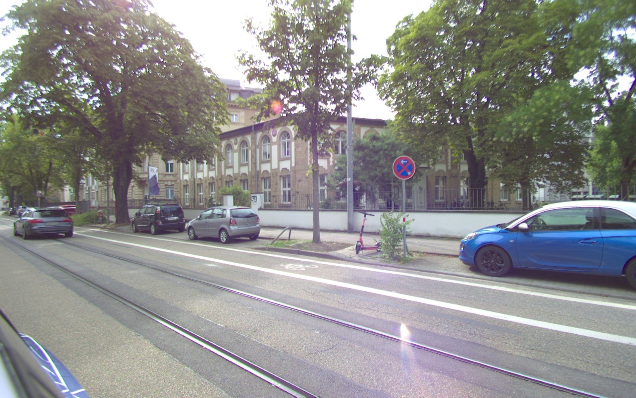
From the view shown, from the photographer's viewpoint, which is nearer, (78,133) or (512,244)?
(512,244)

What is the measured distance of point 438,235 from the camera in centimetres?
1219

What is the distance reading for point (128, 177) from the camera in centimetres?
2372

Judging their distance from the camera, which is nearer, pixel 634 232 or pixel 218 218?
pixel 634 232

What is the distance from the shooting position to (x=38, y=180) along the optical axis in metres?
43.3

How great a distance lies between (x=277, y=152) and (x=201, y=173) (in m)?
12.2

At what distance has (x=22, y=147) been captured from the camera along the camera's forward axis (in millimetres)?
39426

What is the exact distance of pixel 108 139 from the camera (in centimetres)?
2194

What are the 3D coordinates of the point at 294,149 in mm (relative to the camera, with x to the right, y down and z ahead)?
(-1409, -3624, 25672)

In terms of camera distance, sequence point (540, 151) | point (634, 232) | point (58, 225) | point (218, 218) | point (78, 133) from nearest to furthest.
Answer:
point (634, 232) → point (218, 218) → point (58, 225) → point (540, 151) → point (78, 133)

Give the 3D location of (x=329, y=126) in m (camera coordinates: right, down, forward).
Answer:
(0.53, -2.20, 10.53)

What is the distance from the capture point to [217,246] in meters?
12.3

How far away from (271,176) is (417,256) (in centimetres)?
2006

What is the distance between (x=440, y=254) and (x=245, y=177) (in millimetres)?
23325

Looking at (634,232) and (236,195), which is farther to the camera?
(236,195)

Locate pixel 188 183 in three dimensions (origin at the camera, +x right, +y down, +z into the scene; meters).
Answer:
(-14.07, -1.61, 37.28)

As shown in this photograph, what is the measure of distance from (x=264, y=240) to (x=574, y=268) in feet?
34.6

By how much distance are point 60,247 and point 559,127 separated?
68.2 ft

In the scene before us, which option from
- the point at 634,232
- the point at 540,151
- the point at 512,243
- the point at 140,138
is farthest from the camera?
the point at 140,138

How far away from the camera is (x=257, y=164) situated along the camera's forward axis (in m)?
29.0

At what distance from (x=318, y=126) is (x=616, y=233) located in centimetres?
792

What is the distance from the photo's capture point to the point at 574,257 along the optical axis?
19.2ft

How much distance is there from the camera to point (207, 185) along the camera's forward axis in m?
34.5
